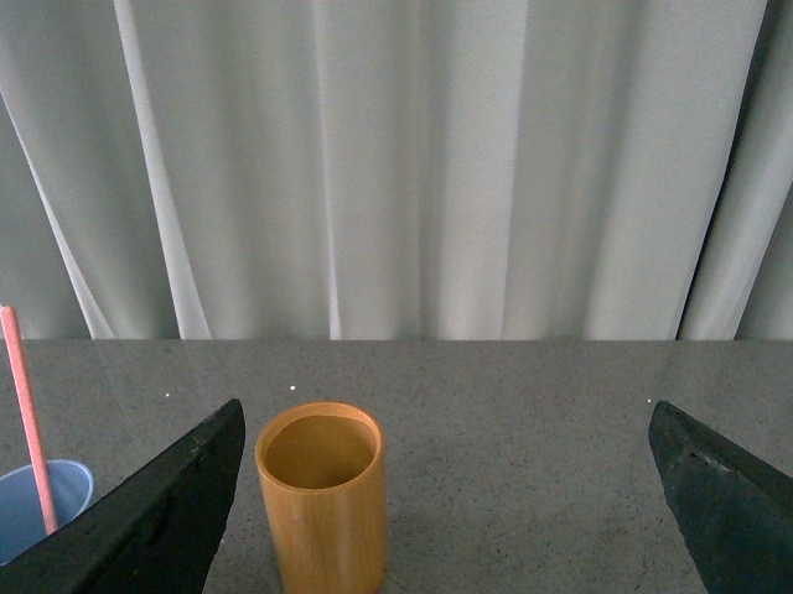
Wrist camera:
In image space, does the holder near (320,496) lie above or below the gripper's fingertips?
below

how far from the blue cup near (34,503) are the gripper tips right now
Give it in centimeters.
36.0 cm

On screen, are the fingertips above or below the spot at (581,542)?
above

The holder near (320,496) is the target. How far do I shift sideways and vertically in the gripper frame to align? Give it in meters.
left by 0.051 m and down by 0.162 m

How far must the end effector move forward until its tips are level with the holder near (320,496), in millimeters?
108 mm

